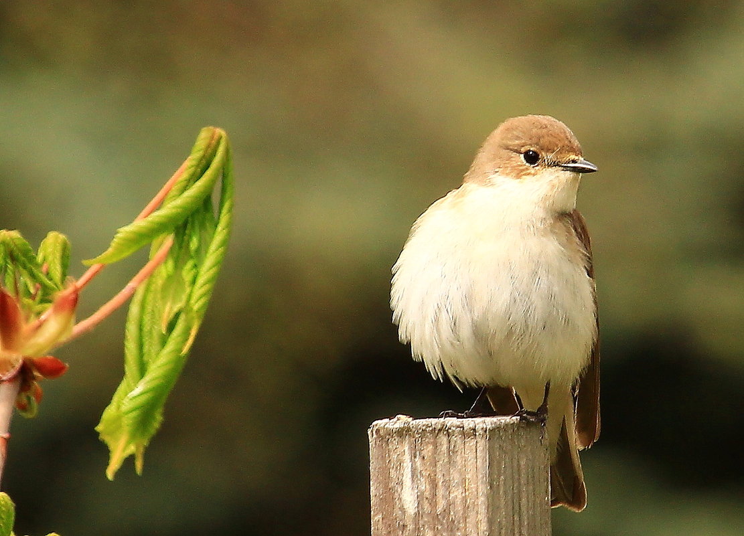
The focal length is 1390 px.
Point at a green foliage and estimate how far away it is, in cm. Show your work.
Pixel: (169, 294)
Endpoints: (113, 476), (217, 131)
Size in pixels = √((217 − 113)² + (476 − 131)²) = 360 px
Actual size ≈ 9.5 cm
Depth = focal length × actual size / size in pixels = 1390 × 9.5 / 360 = 36.7 cm
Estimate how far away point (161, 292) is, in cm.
36.6
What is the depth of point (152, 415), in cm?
36.1
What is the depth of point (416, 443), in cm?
48.0
